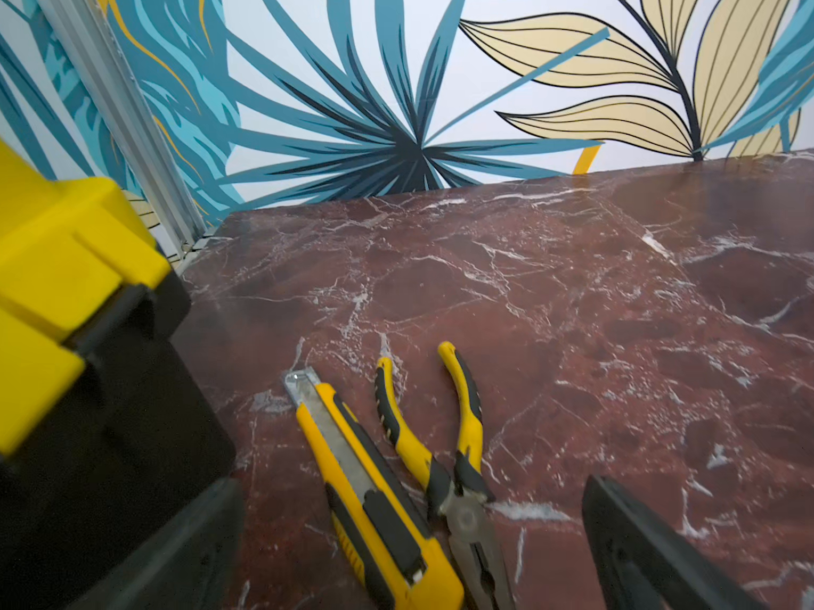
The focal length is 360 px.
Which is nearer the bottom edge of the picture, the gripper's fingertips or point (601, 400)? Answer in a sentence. The gripper's fingertips are nearer the bottom of the picture than point (601, 400).
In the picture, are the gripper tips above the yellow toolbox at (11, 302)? No.
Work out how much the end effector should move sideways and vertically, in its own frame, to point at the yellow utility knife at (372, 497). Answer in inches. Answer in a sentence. Aligning the claw with the yellow utility knife at (372, 497) in the gripper frame takes 0.8 inches to the left and 2.9 inches down.
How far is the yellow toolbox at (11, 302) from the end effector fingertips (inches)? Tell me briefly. Around 4.4 inches to the yellow toolbox at (11, 302).
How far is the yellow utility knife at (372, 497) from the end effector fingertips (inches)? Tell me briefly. Around 3.5 inches to the yellow utility knife at (372, 497).
